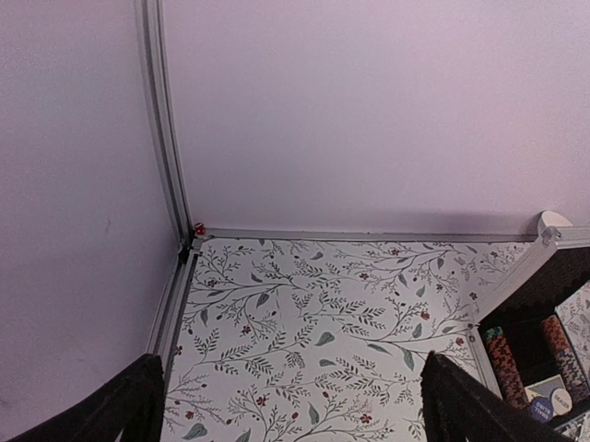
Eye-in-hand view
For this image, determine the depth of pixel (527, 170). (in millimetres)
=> About 533 mm
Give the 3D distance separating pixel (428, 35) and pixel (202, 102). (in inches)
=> About 14.4 in
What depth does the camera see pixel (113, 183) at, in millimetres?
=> About 359 mm
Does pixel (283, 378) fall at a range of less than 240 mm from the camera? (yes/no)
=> No
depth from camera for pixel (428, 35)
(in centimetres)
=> About 38.7 cm
